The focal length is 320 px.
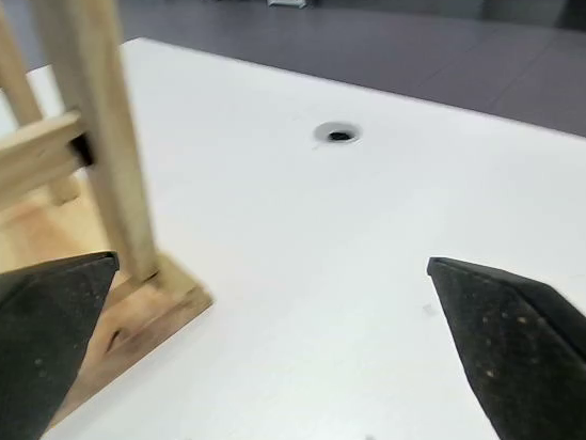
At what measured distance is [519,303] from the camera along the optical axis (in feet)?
0.210

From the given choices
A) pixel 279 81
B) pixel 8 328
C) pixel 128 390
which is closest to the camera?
pixel 8 328

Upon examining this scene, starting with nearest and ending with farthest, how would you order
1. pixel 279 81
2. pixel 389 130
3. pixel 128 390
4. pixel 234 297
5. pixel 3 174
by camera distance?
pixel 3 174 < pixel 128 390 < pixel 234 297 < pixel 389 130 < pixel 279 81

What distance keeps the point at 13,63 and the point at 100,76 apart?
0.180 m

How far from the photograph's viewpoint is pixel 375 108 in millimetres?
442

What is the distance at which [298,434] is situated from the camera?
0.162 metres

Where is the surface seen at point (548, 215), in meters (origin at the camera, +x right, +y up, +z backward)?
(0.208, 0.003, -0.278)

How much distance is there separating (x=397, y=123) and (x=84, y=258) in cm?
39.3

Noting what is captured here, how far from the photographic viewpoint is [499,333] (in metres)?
0.069

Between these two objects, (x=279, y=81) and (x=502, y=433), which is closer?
(x=502, y=433)

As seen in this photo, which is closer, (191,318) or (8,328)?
(8,328)

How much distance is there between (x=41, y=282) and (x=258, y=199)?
0.251 meters

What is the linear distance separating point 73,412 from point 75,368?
14.3 cm

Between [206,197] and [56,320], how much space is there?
0.256m

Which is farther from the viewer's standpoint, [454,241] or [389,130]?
[389,130]

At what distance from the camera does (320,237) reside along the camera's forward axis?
10.66 inches

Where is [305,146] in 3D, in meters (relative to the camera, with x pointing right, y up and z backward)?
(0.014, 0.084, -0.381)

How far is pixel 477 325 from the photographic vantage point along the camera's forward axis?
76mm

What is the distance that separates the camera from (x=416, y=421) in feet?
0.537

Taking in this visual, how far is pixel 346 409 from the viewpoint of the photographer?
0.555 ft

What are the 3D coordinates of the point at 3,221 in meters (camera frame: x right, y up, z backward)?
(-0.276, -0.001, -0.296)

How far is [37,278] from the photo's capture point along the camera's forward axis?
0.064 m

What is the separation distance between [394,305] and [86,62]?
0.210 metres
